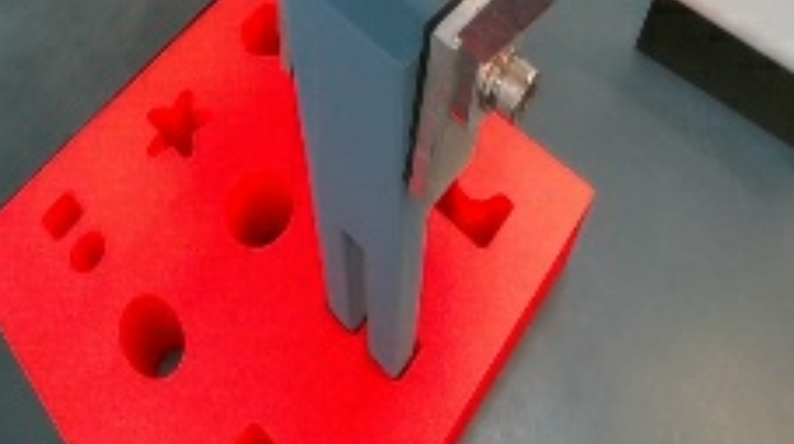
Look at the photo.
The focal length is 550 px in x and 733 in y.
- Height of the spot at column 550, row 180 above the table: 4.8 cm.
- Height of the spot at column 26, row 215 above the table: 4.9 cm.
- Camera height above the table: 27.5 cm.
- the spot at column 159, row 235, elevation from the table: 4.9 cm.
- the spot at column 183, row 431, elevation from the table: 4.9 cm.
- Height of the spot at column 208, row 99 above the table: 4.9 cm.
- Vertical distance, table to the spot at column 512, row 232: 4.8 cm.
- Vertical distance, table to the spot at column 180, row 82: 4.8 cm.
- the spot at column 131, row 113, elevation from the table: 4.9 cm.
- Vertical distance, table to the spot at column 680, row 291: 0.0 cm.
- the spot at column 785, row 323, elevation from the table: 0.0 cm.
